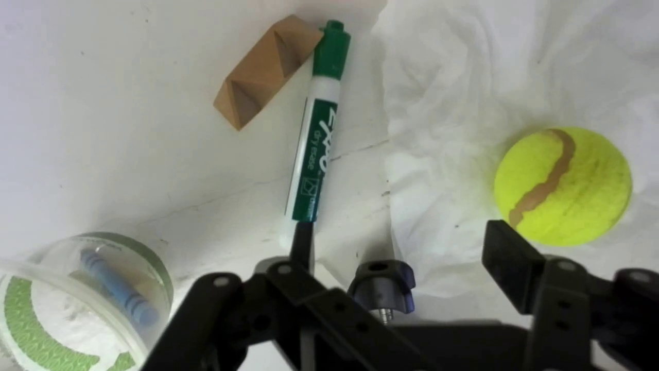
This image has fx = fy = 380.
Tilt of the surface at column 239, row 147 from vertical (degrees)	90
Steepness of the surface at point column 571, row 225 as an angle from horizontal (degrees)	30
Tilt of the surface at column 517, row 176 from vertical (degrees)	13
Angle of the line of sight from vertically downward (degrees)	11
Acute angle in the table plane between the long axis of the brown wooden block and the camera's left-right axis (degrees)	47
